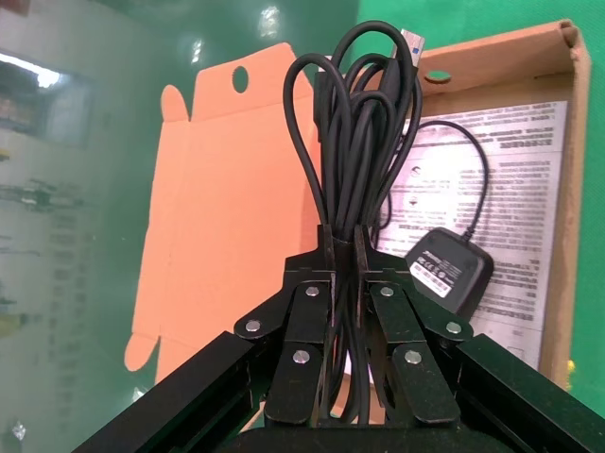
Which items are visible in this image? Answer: Gripper, black cable, cardboard box, printed sheet, small black device
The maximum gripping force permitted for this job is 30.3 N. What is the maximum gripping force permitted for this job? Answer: The maximum permitted gripping force is 30.3 N.
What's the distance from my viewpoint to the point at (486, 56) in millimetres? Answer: Approximately 236 millimetres.
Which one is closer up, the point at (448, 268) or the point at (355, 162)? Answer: The point at (355, 162).
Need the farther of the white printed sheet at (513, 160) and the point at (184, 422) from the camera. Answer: The white printed sheet at (513, 160).
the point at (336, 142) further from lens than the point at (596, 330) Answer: No.
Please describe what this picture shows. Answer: A black gripper holds a bundle of black cable above an open cardboard box containing a printed sheet and a small black device, all on a green surface.
